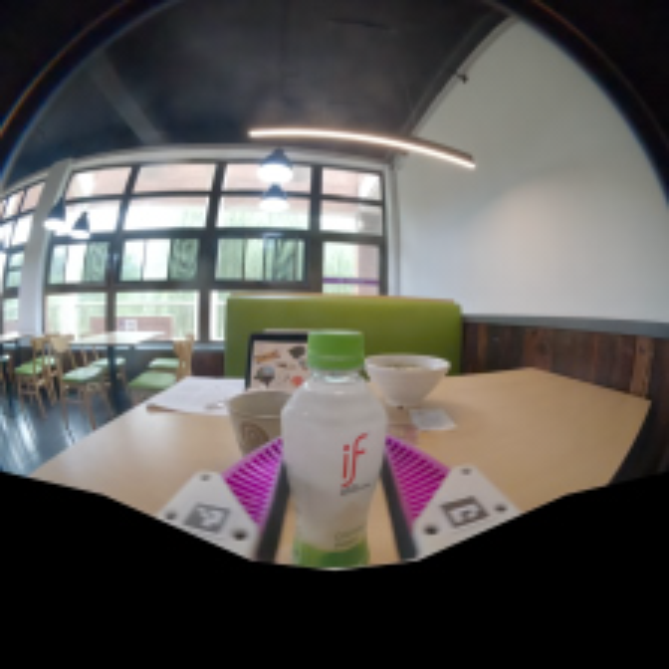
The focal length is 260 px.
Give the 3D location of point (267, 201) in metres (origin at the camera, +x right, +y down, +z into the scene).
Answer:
(-0.661, -1.291, 2.271)

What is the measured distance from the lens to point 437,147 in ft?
3.282

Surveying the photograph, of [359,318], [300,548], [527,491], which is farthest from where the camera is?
[359,318]

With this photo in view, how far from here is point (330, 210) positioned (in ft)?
10.539

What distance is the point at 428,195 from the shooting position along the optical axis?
7.117 feet

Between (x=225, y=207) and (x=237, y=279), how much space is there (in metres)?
0.978

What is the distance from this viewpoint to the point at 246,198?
291.7 centimetres

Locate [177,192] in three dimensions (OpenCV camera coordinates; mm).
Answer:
(-2058, -1844, 2575)

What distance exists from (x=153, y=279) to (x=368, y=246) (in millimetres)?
2840

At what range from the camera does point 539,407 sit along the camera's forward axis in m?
0.444

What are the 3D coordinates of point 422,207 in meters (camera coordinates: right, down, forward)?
(0.889, -1.276, 2.328)

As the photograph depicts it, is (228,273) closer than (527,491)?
No

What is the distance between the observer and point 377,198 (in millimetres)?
3304

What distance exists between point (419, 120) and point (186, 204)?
9.819ft

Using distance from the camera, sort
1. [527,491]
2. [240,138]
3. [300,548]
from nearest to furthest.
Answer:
[300,548] < [527,491] < [240,138]

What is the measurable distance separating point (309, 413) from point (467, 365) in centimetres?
147.0

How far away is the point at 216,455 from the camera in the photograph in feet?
1.026

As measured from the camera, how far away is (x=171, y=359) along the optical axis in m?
2.375

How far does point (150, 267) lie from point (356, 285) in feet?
8.854

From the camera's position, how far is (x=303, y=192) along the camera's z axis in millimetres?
3117

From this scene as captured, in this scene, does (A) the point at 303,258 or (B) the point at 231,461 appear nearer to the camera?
(B) the point at 231,461

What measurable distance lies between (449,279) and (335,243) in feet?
5.790

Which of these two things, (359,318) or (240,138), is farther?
(240,138)
